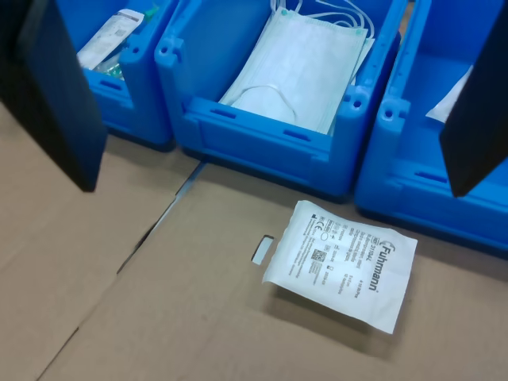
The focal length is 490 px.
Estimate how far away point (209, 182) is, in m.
0.406
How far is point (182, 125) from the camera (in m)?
0.384
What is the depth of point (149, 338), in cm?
30.8
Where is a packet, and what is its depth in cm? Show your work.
Location: (343, 263)
Edge pixels: (282, 236), (406, 288)
Size in the image = √((406 − 282)² + (288 − 236)²) = 134 px
Physical size ≈ 8.5 cm
Distance = focal length × physical size ÷ size in the image = 490 × 8.5 ÷ 134 = 31.1 cm
